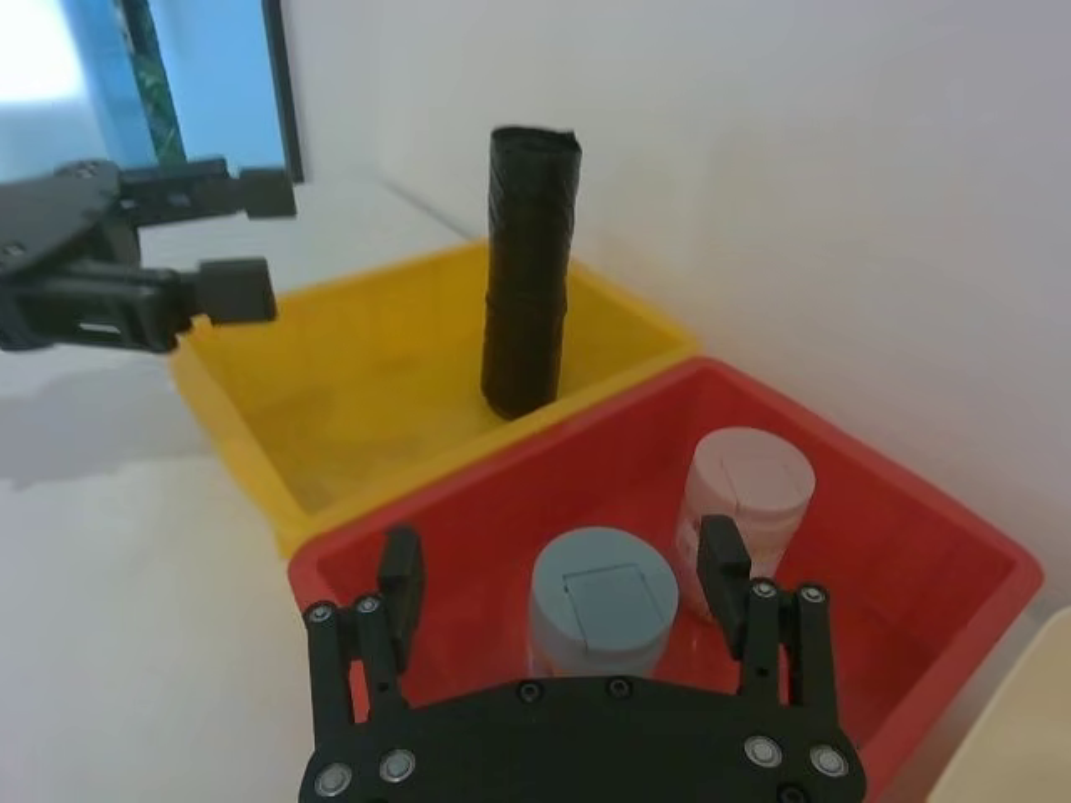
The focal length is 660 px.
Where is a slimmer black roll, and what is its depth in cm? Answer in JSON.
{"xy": [532, 159], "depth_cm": 29.6}
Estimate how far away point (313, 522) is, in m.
0.246
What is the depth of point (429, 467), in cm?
27.2
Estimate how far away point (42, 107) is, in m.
1.807
